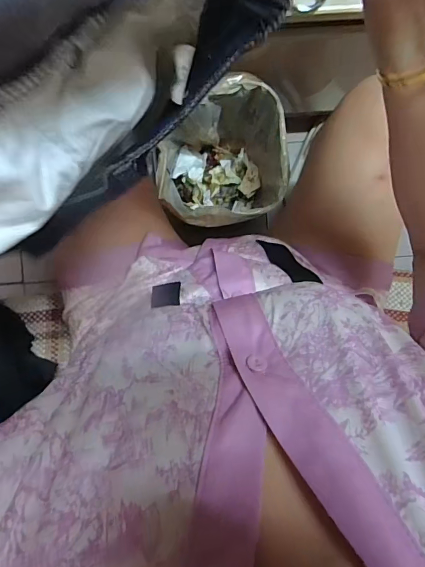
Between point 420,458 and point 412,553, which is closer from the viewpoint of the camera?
point 412,553

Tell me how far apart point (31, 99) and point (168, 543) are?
228 mm

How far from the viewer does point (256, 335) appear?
301 millimetres

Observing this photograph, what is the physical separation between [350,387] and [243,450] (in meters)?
0.081

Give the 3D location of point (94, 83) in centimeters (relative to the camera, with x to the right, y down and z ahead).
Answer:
(-5.6, -9.5, 18.7)

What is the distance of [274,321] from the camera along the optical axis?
12.14 inches

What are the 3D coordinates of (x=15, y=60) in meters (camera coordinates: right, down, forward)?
(-0.075, -0.085, 0.150)

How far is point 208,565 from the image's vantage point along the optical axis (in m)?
0.200

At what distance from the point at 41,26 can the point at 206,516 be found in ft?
0.801

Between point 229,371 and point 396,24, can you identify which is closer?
point 396,24

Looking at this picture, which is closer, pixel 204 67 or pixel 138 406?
pixel 204 67

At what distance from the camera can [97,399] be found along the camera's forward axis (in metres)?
0.279

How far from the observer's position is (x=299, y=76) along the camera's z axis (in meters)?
0.909

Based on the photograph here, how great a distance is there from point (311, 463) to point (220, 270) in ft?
0.734

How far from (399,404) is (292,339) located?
82mm

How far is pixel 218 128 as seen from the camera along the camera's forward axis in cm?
79.8

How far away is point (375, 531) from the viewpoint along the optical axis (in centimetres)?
19.7

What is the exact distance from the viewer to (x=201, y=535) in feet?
0.691

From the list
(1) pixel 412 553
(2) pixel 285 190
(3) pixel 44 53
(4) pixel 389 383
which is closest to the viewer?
(3) pixel 44 53

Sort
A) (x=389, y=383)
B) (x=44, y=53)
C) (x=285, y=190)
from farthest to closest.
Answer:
(x=285, y=190)
(x=389, y=383)
(x=44, y=53)

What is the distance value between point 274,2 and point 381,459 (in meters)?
0.248

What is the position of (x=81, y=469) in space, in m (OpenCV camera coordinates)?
(-0.080, 0.114, 0.241)

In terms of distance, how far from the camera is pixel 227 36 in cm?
20.2
